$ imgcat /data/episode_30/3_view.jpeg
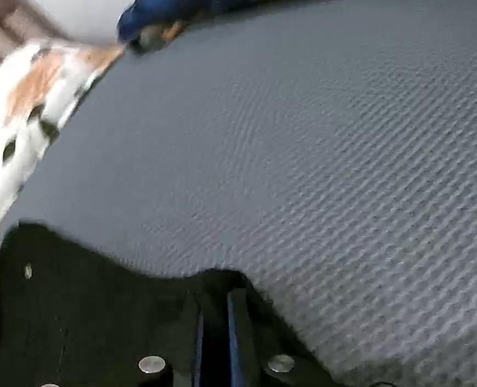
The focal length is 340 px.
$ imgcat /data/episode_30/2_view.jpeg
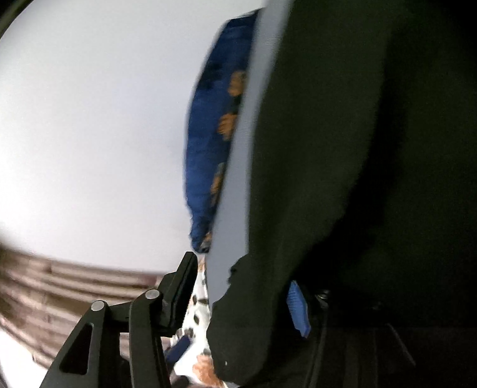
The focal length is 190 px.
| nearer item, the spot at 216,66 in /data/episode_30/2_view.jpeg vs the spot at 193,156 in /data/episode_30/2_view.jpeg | the spot at 216,66 in /data/episode_30/2_view.jpeg |
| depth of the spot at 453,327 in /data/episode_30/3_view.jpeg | 3.5 in |
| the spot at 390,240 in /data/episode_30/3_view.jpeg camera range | 4.8 in |
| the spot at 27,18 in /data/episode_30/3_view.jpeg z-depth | 31.6 in |
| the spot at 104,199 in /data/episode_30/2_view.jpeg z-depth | 24.4 in |
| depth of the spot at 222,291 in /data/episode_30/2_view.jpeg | 20.6 in |
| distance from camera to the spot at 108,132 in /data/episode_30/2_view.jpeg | 17.7 in |
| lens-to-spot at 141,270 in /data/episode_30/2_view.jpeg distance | 42.3 in |
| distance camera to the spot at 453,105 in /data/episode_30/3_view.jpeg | 5.3 in |
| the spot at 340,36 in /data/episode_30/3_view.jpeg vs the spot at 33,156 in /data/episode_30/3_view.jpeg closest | the spot at 340,36 in /data/episode_30/3_view.jpeg |
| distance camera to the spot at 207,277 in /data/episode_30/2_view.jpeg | 34.5 in |
